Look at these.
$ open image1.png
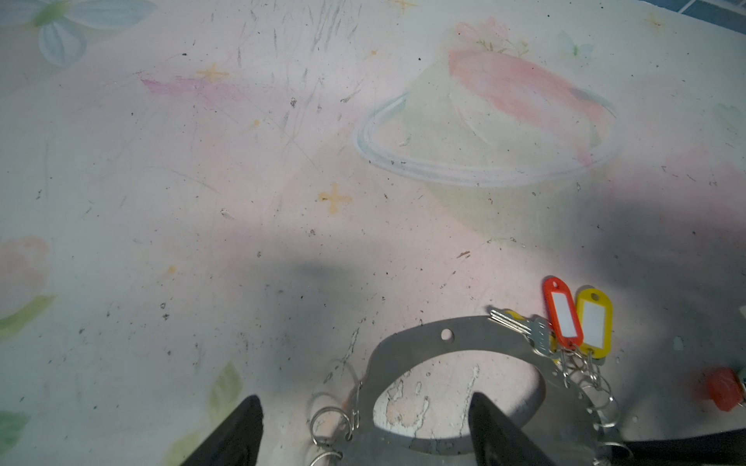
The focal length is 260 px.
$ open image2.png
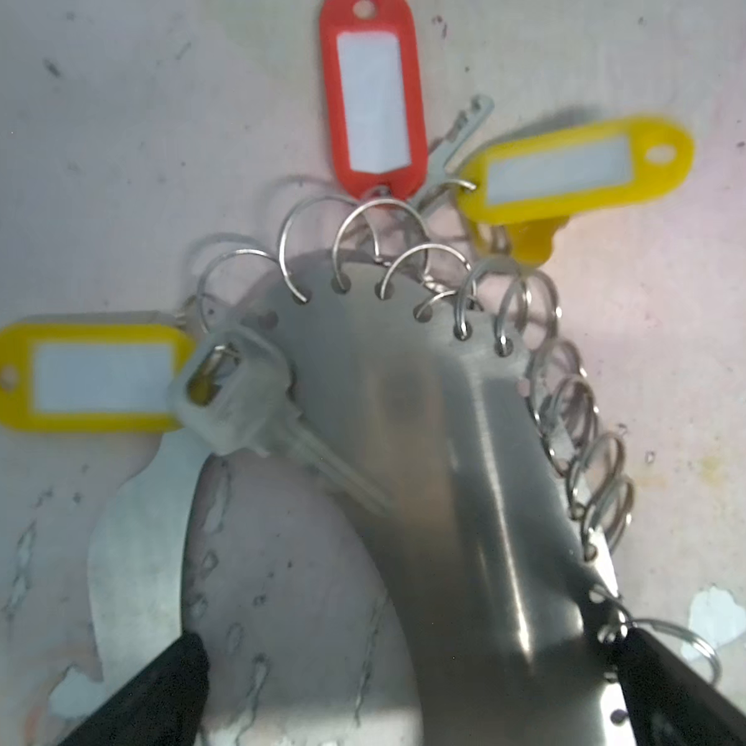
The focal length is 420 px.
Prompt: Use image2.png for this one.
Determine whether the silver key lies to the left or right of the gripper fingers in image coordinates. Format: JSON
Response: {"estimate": "left"}

